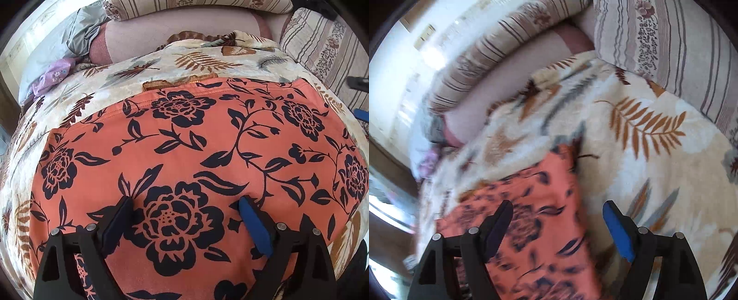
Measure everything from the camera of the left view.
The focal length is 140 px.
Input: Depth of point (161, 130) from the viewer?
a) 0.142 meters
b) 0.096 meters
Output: a
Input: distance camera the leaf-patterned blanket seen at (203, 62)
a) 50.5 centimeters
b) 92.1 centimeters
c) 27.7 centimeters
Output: c
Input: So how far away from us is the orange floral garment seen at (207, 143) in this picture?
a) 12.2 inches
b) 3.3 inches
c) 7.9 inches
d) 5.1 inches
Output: d
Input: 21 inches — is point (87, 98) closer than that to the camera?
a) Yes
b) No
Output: a
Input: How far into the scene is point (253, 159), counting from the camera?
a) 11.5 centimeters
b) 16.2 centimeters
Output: a
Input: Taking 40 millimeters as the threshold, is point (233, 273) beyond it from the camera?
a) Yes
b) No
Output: a
